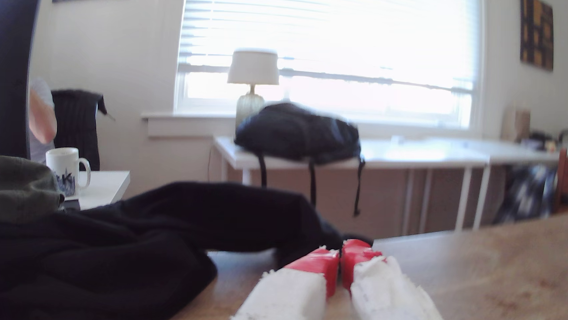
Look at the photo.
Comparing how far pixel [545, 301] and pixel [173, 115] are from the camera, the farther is pixel [173, 115].
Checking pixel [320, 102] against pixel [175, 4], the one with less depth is pixel [175, 4].
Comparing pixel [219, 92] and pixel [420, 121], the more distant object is pixel [420, 121].
